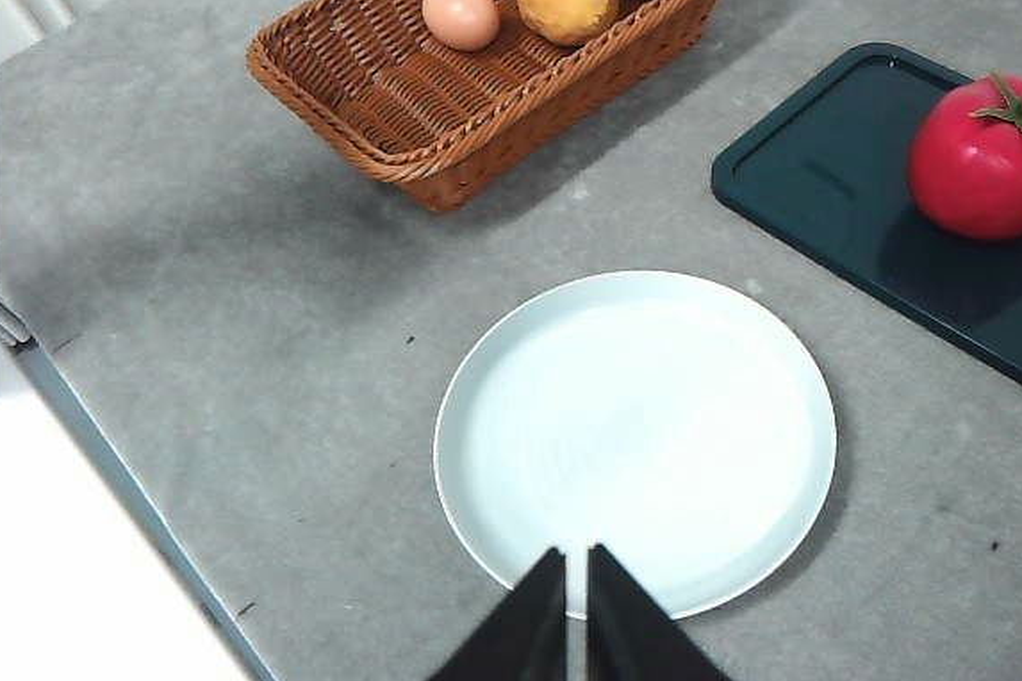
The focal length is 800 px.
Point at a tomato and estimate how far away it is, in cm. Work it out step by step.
Pixel: (994, 155)
Edge pixels: (996, 73), (1005, 237)
Size in pixels = √((1005 − 996)² + (237 − 73)²) = 164 px
Actual size ≈ 7.8 cm
Depth = focal length × actual size ÷ size in pixels = 800 × 7.8 ÷ 164 = 38.0 cm
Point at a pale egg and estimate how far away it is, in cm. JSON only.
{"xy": [461, 13], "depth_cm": 52.9}
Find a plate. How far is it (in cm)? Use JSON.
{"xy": [521, 382], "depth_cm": 41.3}
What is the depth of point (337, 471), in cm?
40.5
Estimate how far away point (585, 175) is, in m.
0.49
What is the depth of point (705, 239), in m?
0.45
